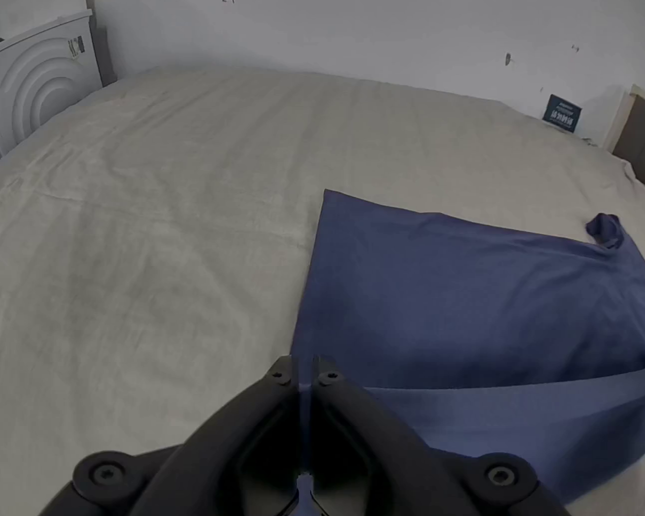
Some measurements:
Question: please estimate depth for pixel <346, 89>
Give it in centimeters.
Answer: approximately 64.7 centimeters

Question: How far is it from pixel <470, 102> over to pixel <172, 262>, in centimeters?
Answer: approximately 90.1 centimeters

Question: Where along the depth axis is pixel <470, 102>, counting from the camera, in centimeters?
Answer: approximately 71.3 centimeters

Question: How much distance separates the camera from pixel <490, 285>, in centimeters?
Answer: approximately 26.7 centimeters

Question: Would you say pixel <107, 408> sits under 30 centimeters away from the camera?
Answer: yes

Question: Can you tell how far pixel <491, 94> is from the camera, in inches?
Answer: approximately 30.4 inches

